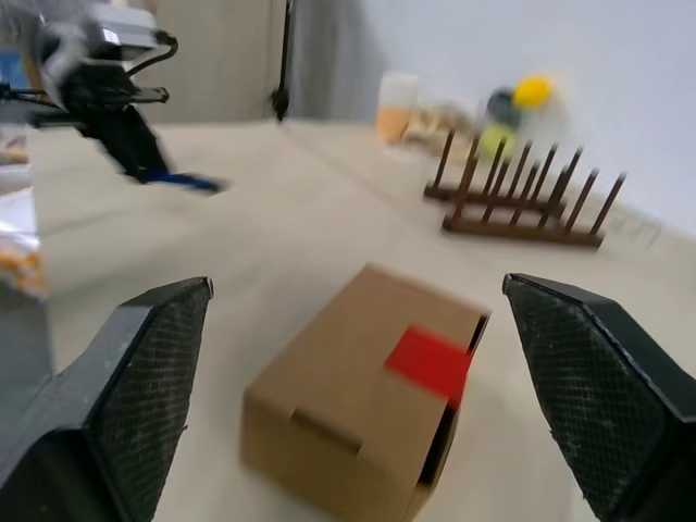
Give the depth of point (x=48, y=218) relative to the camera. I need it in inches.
16.5 inches or so.
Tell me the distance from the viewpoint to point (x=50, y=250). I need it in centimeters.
The camera is 37.1 centimeters from point (x=50, y=250).
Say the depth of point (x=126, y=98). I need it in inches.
Somewhere near 11.9 inches.
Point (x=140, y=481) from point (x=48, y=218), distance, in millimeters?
roughly 443 millimeters
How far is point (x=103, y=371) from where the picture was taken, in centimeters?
About 6.1 centimeters.
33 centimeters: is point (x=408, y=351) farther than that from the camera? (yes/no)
no
